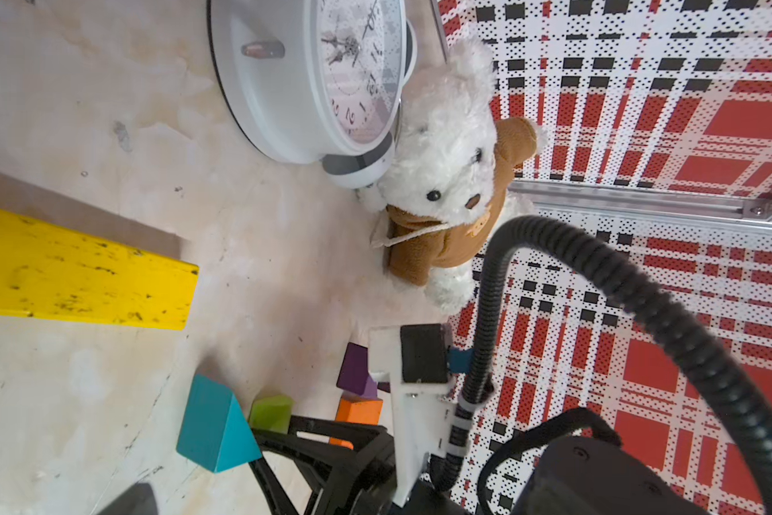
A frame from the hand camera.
gripper needs to line up with the alarm clock at column 308, row 27. which way should it move sideways, left or right?
Options: left | right

left

To widen the gripper's gap from the teddy bear at column 442, row 192, is a move to the left or to the right needed?
Options: left | right

left

relative to the camera, is the teddy bear at column 442, row 192 farther or closer than the alarm clock at column 308, row 27?
Options: closer | farther

farther

The teddy bear at column 442, row 192 stays where it is. Does the alarm clock at column 308, row 27 need to move up or down in the image to get there?
Options: down | up

down

